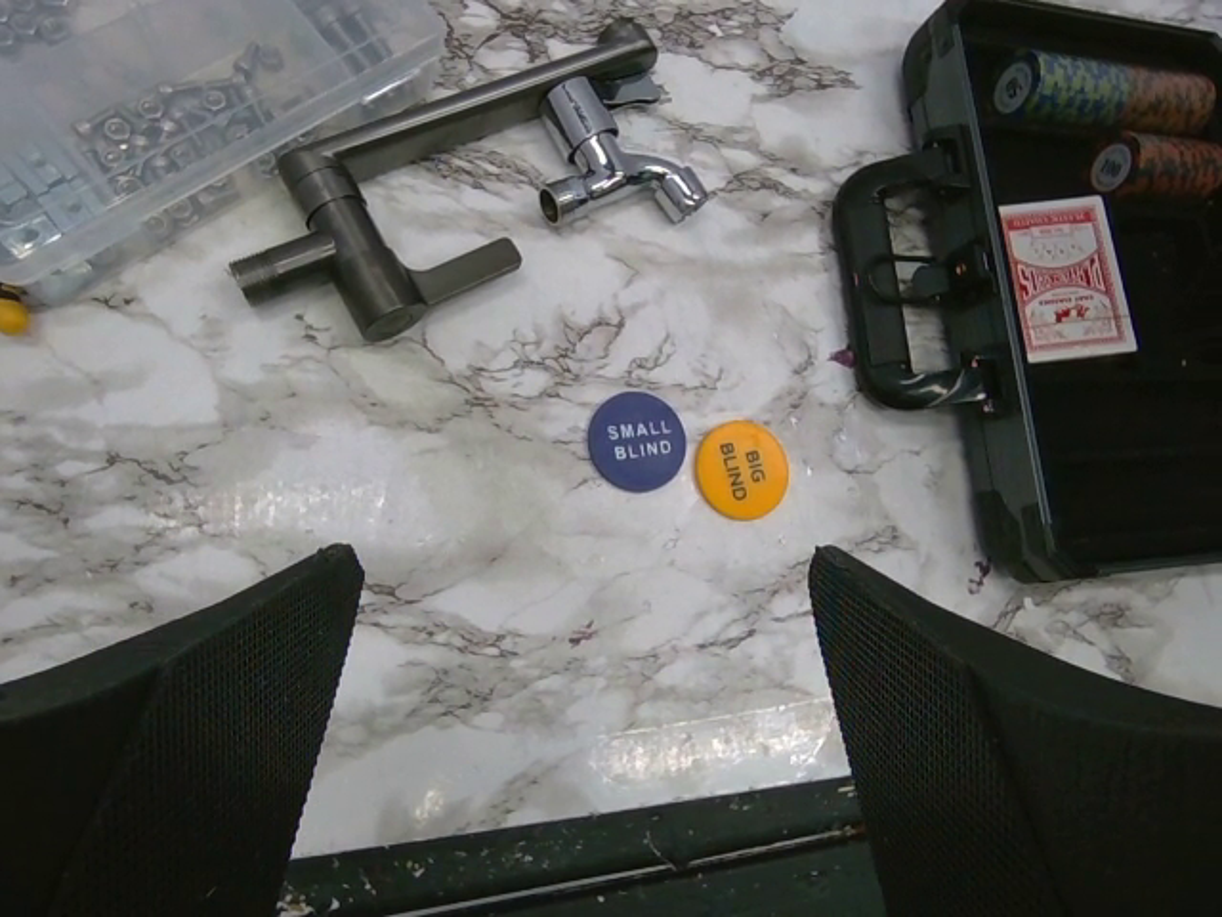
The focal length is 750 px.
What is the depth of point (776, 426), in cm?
37.9
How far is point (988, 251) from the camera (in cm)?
37.4
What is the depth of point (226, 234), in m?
0.321
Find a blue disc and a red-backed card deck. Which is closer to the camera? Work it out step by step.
Blue disc: pixel (638, 440), depth ~ 35.3 cm
Red-backed card deck: pixel (1058, 239), depth ~ 40.9 cm
Depths: 35.3 < 40.9
Closer: blue disc
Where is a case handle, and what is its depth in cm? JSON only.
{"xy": [888, 381], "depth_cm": 37.9}
